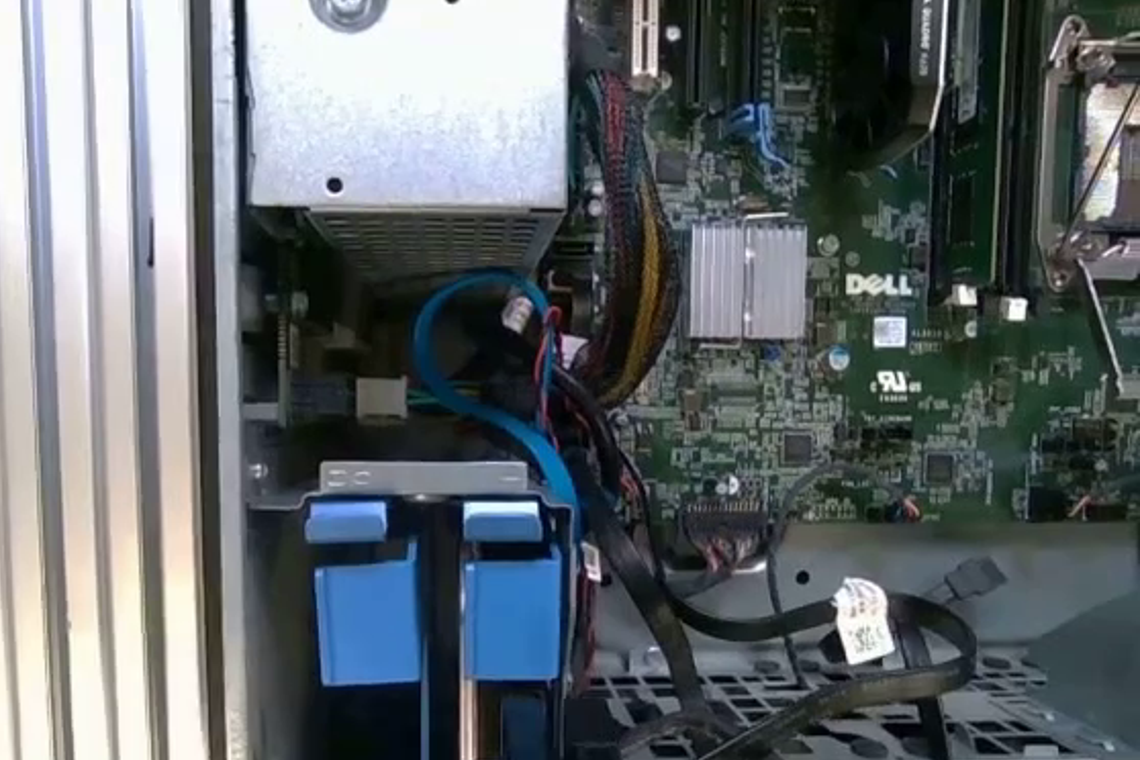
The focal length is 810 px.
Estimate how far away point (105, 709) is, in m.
0.331
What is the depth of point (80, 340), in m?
0.319
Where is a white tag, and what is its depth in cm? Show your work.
Location: (861, 601)
Edge pixels: (857, 579), (869, 660)
Size in pixels = √((869 - 857)² + (660 - 579)²) = 82 px
True size ≈ 2.1 cm
Depth = focal length × true size / size in pixels = 810 × 2.1 / 82 = 20.7 cm
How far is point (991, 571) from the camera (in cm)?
31.3
